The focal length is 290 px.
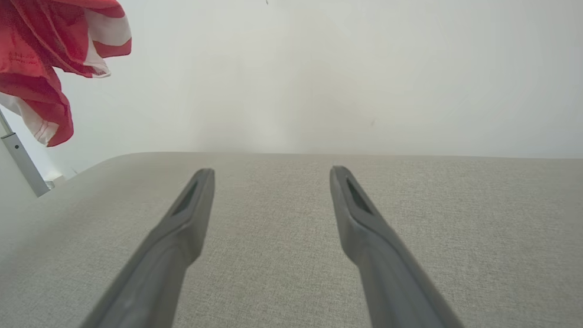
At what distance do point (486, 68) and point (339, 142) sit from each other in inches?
11.10

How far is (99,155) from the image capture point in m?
0.92

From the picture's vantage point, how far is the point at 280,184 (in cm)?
38.8

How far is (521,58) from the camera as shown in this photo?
453 mm

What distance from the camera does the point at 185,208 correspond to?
0.295 feet

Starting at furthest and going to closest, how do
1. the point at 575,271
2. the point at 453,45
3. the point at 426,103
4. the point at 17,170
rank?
the point at 17,170 > the point at 426,103 > the point at 453,45 > the point at 575,271

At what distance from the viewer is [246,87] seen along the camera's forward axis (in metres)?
0.64

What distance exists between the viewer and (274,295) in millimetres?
236

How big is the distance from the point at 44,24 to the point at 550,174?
561 millimetres

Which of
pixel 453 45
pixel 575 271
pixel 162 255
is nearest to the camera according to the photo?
pixel 162 255

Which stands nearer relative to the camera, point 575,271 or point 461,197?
point 575,271

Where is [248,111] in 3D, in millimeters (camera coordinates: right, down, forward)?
(-97, -120, 661)

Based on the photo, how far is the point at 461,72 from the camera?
0.49 metres

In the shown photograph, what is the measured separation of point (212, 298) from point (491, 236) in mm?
249

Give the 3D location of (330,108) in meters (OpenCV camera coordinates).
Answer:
(0.080, -0.114, 0.596)

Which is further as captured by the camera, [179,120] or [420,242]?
[179,120]

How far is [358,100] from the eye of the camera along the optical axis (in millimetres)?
569

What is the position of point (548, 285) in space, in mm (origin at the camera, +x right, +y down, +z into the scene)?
(186, 88, 204)

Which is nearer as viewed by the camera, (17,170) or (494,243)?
(494,243)

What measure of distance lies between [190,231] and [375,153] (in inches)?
22.12

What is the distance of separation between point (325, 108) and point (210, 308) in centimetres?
45.5

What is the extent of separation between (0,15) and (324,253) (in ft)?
1.23

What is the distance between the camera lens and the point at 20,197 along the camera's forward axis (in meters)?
0.93
